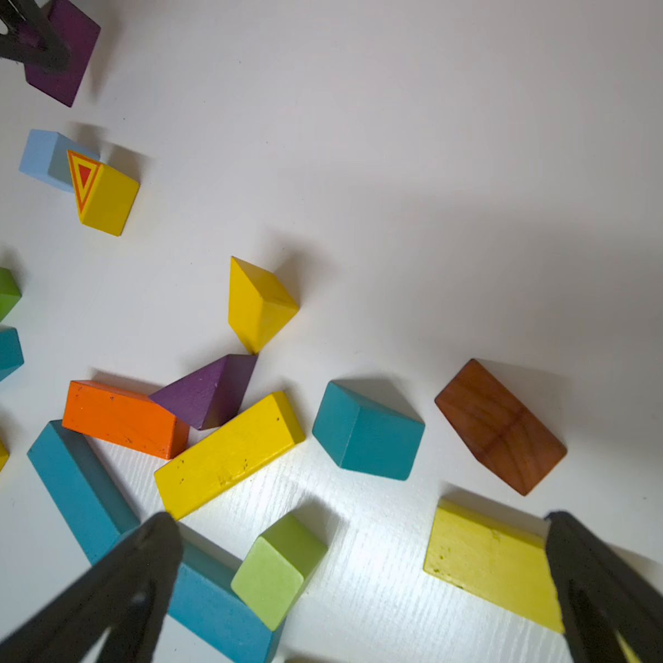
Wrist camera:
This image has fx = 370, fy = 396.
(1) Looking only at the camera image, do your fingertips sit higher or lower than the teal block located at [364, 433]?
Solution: Lower
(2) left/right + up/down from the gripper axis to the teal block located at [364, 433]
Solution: Right: 4 millimeters / down: 35 millimeters
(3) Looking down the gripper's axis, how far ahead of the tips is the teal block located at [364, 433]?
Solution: 75 millimeters
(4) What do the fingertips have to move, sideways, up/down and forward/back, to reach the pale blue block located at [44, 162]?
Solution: Left: 216 millimeters / up: 68 millimeters / forward: 211 millimeters
